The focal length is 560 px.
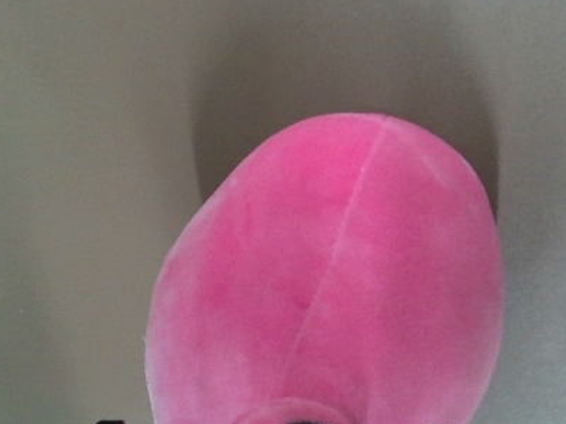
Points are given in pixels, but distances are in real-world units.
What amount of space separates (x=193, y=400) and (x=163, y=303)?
0.134 ft

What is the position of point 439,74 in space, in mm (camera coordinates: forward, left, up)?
(240, -67, 59)

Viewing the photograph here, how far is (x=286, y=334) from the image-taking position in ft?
0.544

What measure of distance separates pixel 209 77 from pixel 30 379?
310 millimetres

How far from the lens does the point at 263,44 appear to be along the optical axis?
266mm

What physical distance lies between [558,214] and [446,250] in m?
0.091

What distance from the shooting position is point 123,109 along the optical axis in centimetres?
31.1

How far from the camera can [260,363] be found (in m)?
0.165

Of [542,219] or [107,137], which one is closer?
[542,219]

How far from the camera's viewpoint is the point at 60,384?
0.434 m

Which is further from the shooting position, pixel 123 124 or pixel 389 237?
pixel 123 124

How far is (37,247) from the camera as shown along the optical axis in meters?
0.382

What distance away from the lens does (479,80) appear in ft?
0.769

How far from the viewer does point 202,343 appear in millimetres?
181

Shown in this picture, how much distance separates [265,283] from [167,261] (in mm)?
61

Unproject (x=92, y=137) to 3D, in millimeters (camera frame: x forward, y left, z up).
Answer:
(327, 109, 42)

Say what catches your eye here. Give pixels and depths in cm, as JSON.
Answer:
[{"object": "pink toy", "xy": [336, 291], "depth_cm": 16.9}]

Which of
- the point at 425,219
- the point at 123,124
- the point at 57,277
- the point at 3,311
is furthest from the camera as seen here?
the point at 3,311
